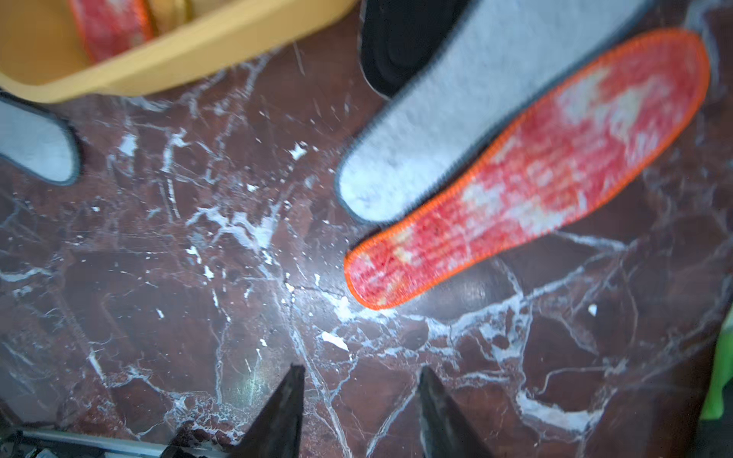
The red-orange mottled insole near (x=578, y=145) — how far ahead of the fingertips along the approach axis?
99 millimeters
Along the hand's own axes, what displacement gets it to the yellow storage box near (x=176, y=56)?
89 millimeters to the left, then 103 millimeters up, then 84 millimeters forward
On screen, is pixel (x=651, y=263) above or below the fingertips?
above
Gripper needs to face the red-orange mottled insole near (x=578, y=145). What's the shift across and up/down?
133 millimeters to the right, then 61 millimeters up
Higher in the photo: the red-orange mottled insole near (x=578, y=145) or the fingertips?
the red-orange mottled insole near (x=578, y=145)
